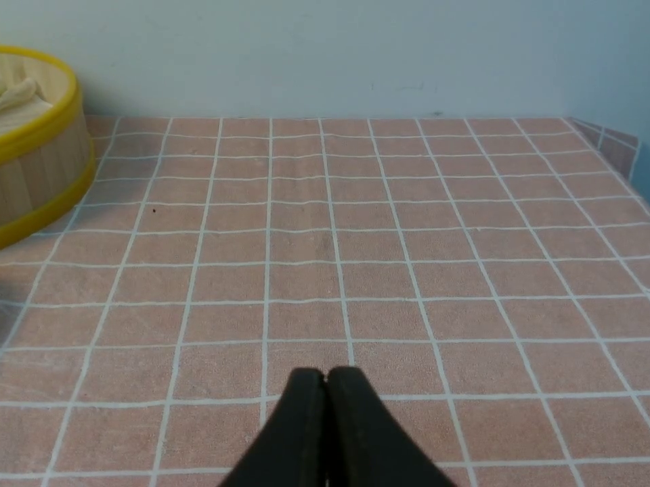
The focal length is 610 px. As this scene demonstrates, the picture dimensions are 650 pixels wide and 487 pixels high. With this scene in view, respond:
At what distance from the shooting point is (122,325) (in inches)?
13.95

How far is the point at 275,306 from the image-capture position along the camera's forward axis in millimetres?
372

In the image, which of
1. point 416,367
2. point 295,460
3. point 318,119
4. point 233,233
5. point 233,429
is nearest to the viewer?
point 295,460

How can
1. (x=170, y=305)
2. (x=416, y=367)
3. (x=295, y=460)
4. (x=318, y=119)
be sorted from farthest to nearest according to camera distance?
1. (x=318, y=119)
2. (x=170, y=305)
3. (x=416, y=367)
4. (x=295, y=460)

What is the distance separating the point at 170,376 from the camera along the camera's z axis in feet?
1.06

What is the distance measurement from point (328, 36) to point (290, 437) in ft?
1.74

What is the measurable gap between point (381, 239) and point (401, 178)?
0.314ft

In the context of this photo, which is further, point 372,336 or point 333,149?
point 333,149

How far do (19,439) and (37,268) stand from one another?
13.8 cm

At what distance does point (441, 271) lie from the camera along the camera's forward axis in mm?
406

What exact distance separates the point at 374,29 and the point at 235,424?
15.84 inches

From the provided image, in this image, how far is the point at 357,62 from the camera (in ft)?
1.92

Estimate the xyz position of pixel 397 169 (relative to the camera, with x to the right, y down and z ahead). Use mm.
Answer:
(61, -63, 524)

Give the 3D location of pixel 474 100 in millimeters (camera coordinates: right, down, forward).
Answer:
(146, -140, 610)

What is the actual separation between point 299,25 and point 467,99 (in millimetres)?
178

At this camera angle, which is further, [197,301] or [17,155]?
[17,155]

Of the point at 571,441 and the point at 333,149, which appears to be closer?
the point at 571,441

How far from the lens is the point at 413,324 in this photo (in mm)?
362

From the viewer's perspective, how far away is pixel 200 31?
562 mm

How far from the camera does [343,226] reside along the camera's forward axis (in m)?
0.45

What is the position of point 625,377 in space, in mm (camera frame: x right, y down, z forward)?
(160, 71, 333)

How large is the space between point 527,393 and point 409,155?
0.28m

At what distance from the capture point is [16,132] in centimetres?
40.2
